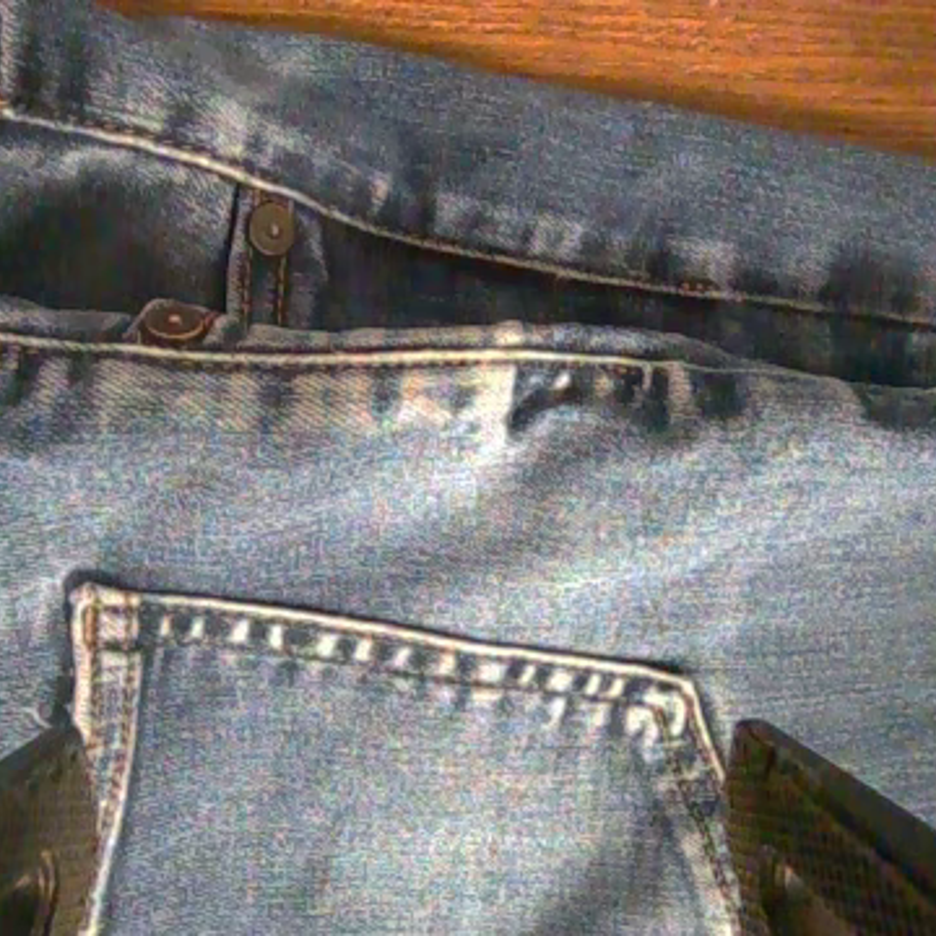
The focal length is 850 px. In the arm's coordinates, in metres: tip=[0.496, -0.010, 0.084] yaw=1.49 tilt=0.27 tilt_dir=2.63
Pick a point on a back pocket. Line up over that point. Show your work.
Back pocket: pixel (391, 742)
Going straight down, the gripper lands at: (369, 576)
Gap right in the image ≈ 0.005 m
Gap up in the image ≈ -0.039 m
Image right, in the arm's axes = (cos(yaw), sin(yaw)) = (cos(1.49), sin(1.49)) = (0.081, 0.997)
Image up, in the arm's axes = (-sin(yaw), cos(yaw)) = (-0.997, 0.081)
Move = gap right × image right + gap up × image up = 0.005 × (0.081, 0.997) + (-0.039) × (-0.997, 0.081) = (0.039, 0.002) m
New position = tip + move = (0.496, -0.010) + (0.039, 0.002) = (0.535, -0.008) m
Distance to move = √(0.039² + 0.002²) = 0.039 m
Already lined up (within 0.02 m)? 0.039 ≥ 0.02, so no
